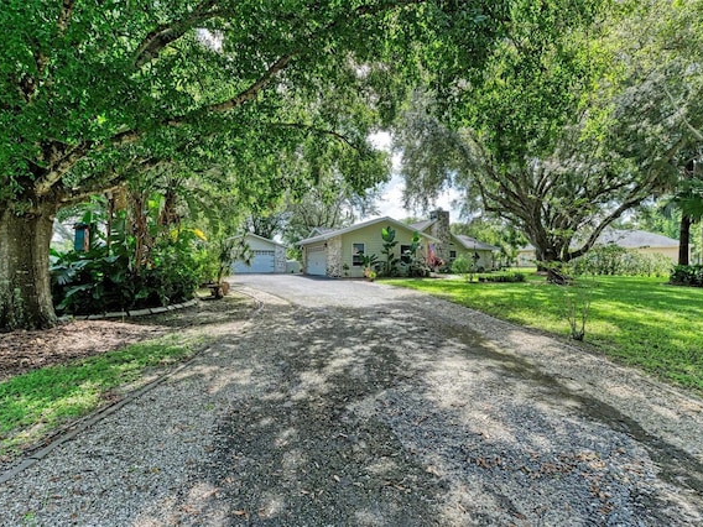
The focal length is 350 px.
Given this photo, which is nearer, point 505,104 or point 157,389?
point 157,389

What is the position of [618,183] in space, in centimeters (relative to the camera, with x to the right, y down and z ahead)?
(1167, -349, 1477)

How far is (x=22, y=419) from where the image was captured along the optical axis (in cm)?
321

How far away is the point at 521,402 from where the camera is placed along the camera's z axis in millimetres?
3582

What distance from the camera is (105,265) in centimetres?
858

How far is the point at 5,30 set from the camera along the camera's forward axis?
3581mm

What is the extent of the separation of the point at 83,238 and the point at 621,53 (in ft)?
54.1

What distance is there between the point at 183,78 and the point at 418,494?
6762mm

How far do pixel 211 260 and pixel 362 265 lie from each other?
11.8m

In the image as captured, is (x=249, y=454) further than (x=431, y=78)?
No

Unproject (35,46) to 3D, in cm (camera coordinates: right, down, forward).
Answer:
(-348, -239, 394)

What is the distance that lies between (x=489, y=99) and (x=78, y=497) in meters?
7.43

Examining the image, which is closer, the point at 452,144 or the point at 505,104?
the point at 505,104

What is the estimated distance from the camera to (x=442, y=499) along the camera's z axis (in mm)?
2185

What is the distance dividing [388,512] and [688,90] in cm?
1488

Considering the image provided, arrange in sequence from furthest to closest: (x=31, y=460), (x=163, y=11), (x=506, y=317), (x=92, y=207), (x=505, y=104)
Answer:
1. (x=92, y=207)
2. (x=506, y=317)
3. (x=505, y=104)
4. (x=163, y=11)
5. (x=31, y=460)

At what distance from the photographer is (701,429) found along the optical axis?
10.2ft

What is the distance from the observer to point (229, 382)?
4.20m

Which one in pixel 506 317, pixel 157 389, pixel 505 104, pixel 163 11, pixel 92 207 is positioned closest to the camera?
pixel 157 389

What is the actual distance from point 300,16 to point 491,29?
8.71 ft

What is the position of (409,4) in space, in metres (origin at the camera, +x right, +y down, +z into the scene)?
(0.96, -4.27, 5.69)

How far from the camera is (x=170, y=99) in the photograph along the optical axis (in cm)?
493

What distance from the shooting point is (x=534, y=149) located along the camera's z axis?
681 centimetres
